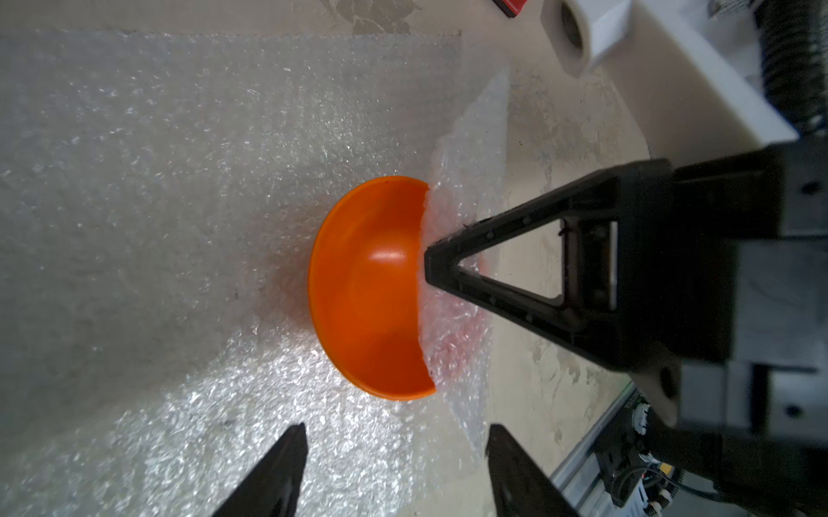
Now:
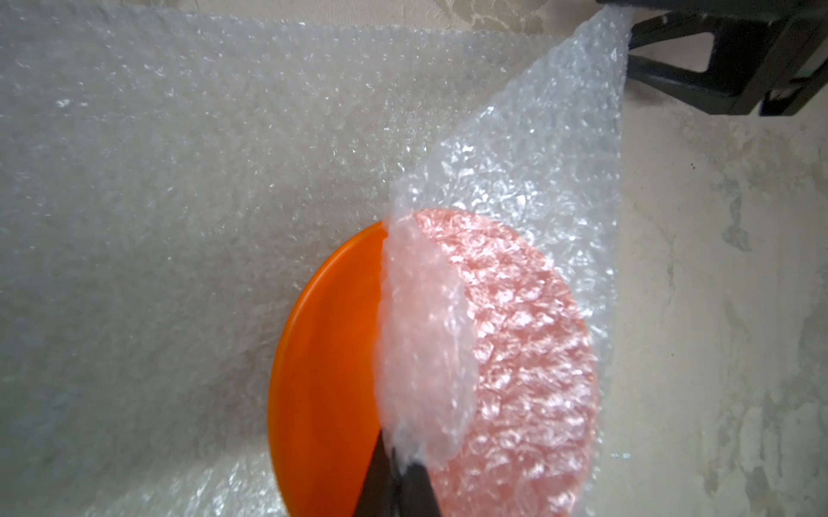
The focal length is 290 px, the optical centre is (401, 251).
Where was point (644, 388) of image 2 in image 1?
hidden
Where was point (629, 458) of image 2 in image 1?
[493, 341]
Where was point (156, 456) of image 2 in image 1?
[96, 389]
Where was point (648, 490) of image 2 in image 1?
[506, 361]
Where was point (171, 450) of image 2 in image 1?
[111, 382]
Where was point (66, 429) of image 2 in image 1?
out of view
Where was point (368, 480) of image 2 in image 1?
on the gripper
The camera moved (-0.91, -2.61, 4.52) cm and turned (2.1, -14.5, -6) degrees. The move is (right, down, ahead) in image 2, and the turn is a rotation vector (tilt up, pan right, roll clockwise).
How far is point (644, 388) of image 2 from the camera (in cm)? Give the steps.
In image 1: hidden, so can't triangulate
Depth: about 18.7 cm
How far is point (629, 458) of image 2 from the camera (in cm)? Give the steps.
In image 1: (493, 341)
Lens distortion: small, but non-square pixels can throw off triangulation
Depth: about 18.0 cm
